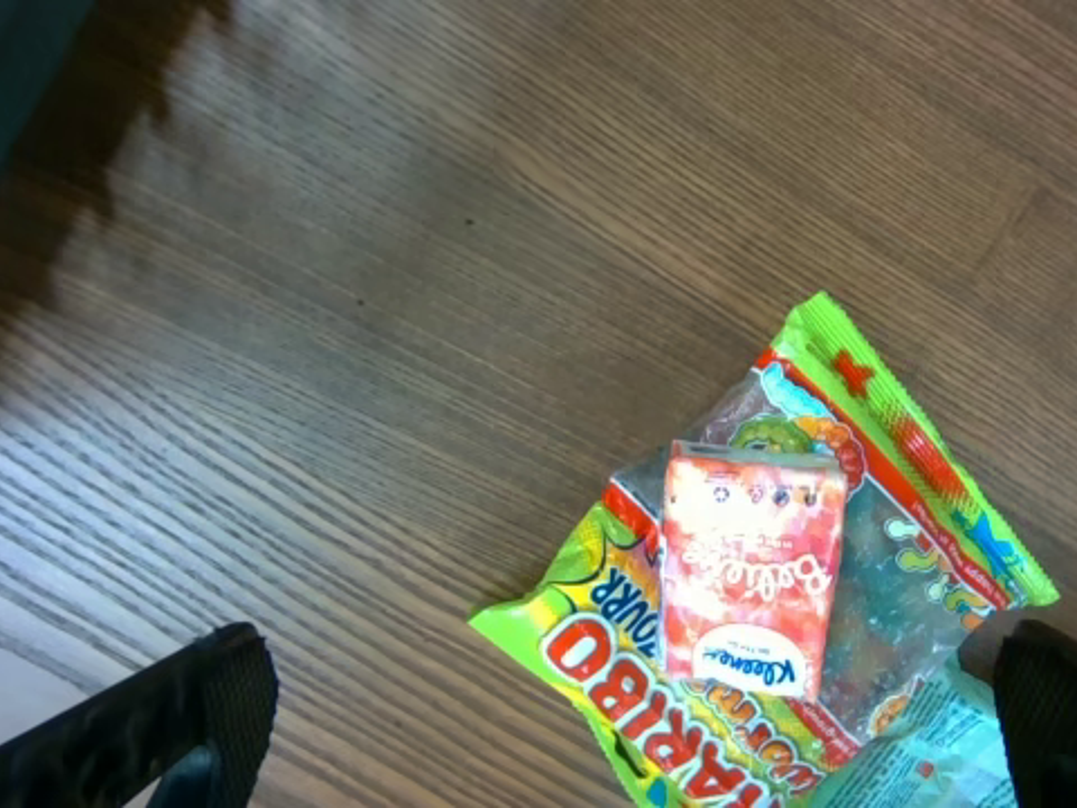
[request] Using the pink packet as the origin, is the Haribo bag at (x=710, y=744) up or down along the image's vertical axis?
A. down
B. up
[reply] A.
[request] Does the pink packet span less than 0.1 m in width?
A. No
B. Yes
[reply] B.
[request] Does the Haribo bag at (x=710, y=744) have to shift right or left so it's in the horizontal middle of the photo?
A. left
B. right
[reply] A.
